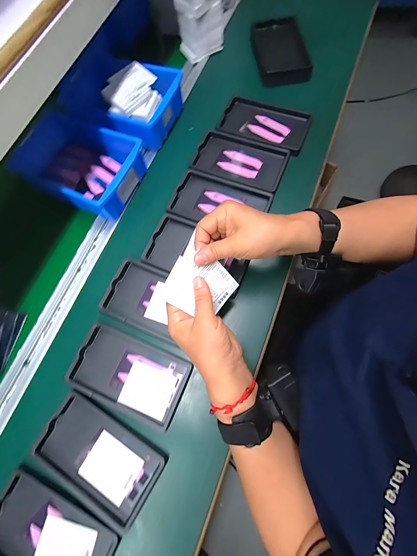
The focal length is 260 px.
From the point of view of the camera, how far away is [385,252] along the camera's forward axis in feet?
1.057

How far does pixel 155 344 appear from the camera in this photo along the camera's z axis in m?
0.368

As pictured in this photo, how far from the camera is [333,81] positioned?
2.591 ft

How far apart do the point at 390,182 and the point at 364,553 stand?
146.2cm

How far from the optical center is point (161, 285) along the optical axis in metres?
0.396

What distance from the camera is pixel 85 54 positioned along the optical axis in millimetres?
459

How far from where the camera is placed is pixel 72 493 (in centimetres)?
31.7

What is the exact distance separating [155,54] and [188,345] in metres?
0.693

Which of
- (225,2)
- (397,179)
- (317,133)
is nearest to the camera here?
(225,2)

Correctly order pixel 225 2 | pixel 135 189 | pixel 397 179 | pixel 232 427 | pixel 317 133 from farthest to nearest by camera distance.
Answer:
1. pixel 397 179
2. pixel 317 133
3. pixel 225 2
4. pixel 135 189
5. pixel 232 427

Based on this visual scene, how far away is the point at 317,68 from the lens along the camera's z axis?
780 mm

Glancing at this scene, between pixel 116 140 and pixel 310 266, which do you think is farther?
pixel 116 140

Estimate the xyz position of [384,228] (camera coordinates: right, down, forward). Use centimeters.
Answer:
(21.5, -6.1, 31.1)

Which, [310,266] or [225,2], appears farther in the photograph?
[225,2]

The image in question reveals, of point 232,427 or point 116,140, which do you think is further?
point 116,140

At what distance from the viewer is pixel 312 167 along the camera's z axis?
118.8 centimetres

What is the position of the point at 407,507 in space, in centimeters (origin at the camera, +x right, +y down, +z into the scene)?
(12.3, 14.2, 15.8)

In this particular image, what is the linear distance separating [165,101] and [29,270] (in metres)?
0.388

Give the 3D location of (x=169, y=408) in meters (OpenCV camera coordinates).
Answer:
(-0.053, 0.177, 0.347)

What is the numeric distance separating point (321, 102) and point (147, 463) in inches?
43.49

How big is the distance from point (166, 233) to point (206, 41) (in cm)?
42.0

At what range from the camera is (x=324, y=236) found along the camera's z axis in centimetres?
30.4

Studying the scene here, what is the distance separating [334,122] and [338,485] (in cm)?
112.8
